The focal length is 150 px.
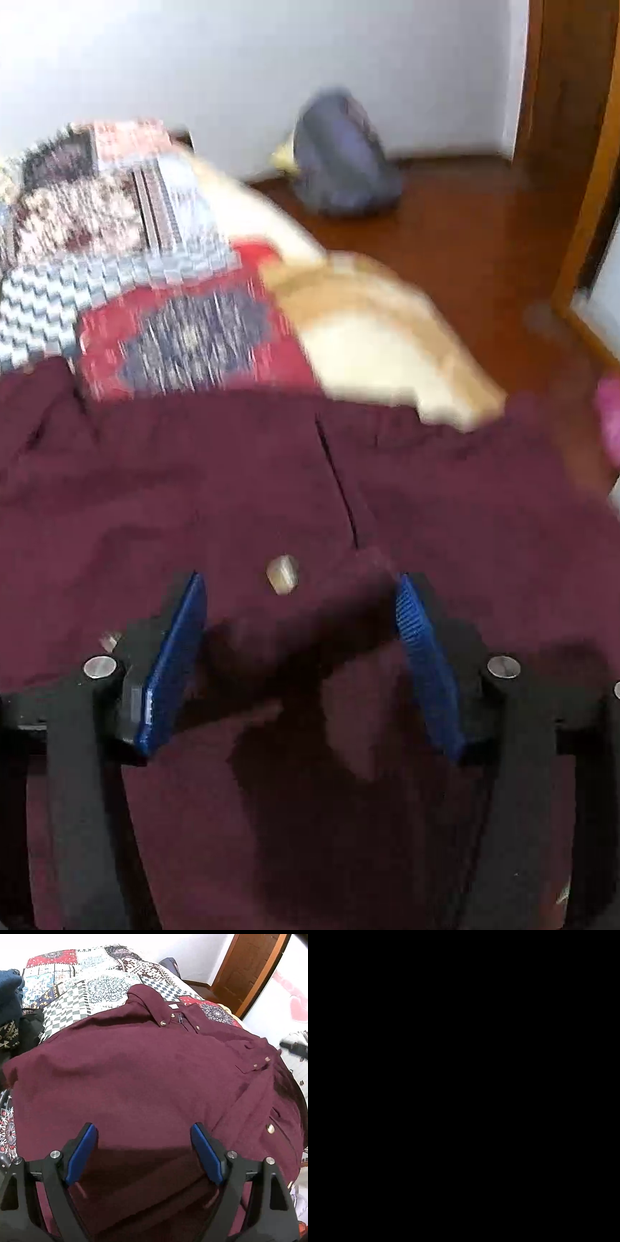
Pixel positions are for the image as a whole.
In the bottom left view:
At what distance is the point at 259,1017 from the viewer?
2.916 ft

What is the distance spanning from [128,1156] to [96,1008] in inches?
10.32

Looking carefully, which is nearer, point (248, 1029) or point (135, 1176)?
point (135, 1176)

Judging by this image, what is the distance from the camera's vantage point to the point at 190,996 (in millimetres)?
401

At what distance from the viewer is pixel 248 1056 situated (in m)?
0.261

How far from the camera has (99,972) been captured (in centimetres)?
29.4

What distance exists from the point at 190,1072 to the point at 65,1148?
0.150 metres

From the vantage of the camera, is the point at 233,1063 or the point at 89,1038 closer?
the point at 89,1038

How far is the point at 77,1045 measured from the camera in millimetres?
155

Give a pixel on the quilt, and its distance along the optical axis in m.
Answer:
(67,991), 0.267 m

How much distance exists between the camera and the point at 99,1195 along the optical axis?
99 mm

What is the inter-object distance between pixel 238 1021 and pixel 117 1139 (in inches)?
19.69

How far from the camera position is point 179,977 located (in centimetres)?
125.3

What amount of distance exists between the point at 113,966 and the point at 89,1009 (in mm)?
337

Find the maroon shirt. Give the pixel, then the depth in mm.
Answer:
(119, 1081), 147 mm

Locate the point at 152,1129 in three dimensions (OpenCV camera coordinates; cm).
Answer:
(-0.1, 3.9, 13.3)

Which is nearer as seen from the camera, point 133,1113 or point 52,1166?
point 52,1166

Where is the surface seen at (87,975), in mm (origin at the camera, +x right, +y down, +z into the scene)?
(-177, -312, 281)

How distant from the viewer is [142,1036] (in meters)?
0.179
